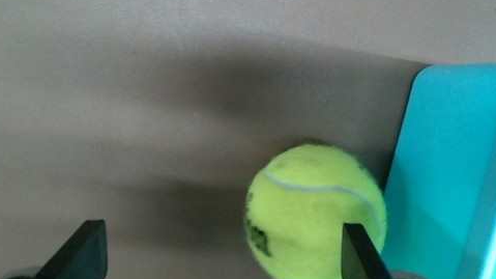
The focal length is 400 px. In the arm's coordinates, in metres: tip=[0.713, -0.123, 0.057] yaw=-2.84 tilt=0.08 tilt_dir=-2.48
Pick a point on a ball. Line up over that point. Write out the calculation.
Ball: pixel (316, 217)
Spot straight below the gripper: (225, 185)
Error right in the image ≈ 0.037 m
Error up in the image ≈ 0.005 m (as if seen from straight overhead; perspective puts the point's pixel below the landing spot)
Image right, in the arm's axes = (cos(yaw), sin(yaw)) = (cos(-2.84), sin(-2.84)) = (-0.955, -0.297)
Image up, in the arm's axes = (-sin(yaw), cos(yaw)) = (0.297, -0.955)
Move = error right × image right + error up × image up = 0.037 × (-0.955, -0.297) + 0.005 × (0.297, -0.955) = (-0.034, -0.016) m
Target = tip + move = (0.713, -0.123) + (-0.034, -0.016) = (0.679, -0.139) m
Length of the move = √((-0.034)² + (-0.016)²) = 0.038 m
Lined up before moving (within 0.02 m)? 0.038 ≥ 0.02, so no
